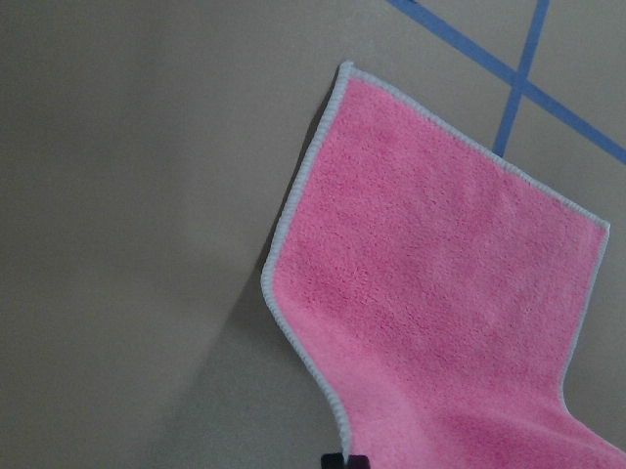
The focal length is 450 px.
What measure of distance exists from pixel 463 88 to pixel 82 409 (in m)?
0.272

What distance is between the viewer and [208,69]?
22.0 cm

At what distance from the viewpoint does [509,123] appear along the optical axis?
0.297 metres

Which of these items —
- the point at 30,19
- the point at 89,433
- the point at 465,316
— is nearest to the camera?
the point at 30,19

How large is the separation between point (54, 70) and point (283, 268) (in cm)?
13.8

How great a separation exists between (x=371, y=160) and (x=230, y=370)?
137 millimetres

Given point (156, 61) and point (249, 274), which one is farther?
point (249, 274)

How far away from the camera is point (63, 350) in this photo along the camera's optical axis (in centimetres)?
20.7

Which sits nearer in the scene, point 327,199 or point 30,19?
point 30,19

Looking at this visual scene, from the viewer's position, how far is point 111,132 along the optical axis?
8.11 inches

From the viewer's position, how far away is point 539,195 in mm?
310

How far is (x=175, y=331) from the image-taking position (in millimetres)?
226

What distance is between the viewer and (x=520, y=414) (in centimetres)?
30.5

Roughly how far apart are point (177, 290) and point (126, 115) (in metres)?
0.086

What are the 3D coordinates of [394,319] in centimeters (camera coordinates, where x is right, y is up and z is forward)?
(4.9, -5.0, 27.0)

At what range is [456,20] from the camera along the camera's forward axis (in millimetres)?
273

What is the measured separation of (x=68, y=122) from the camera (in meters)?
0.199

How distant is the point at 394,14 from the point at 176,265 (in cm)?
18.3

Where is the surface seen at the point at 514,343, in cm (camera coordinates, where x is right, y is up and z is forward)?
(13.8, -7.3, 31.1)

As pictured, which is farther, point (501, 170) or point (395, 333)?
point (501, 170)

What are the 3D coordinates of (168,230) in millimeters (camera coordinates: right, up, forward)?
(-70, 3, 220)

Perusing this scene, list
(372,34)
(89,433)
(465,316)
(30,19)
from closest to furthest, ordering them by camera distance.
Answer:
(30,19)
(89,433)
(372,34)
(465,316)

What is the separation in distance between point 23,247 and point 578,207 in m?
0.344
